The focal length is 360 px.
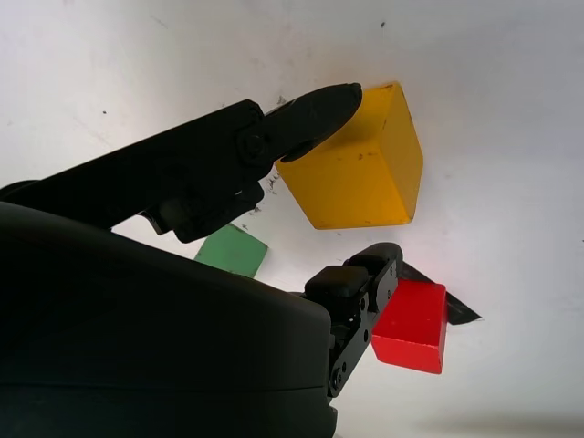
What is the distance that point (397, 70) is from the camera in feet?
0.54

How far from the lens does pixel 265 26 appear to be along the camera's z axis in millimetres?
170

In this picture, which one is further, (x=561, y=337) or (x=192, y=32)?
(x=561, y=337)

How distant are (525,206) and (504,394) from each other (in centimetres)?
23.2

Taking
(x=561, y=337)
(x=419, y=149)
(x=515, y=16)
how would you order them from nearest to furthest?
(x=515, y=16) → (x=419, y=149) → (x=561, y=337)

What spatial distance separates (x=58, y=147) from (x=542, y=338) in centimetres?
41.2

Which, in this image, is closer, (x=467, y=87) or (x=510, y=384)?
(x=467, y=87)

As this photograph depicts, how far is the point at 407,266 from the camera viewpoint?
0.26 metres

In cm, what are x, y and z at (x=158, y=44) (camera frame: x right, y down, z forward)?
(-7.8, -9.7, 19.7)

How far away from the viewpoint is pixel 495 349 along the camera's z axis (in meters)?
0.29

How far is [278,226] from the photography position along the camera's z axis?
27.0 cm

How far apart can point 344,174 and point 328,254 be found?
5.17 inches

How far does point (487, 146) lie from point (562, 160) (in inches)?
1.33

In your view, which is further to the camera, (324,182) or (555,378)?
(555,378)

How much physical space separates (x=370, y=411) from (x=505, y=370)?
0.683 feet

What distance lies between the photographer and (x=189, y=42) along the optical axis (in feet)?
0.62

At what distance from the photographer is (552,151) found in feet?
0.55

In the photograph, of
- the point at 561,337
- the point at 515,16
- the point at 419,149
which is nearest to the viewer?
the point at 515,16

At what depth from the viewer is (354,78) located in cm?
17.3

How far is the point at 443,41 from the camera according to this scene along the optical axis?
5.91 inches

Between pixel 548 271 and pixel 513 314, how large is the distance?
51mm

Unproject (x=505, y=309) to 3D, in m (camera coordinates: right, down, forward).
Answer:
(0.147, 0.064, 0.252)

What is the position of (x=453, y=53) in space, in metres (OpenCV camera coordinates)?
(0.066, -0.071, 0.152)
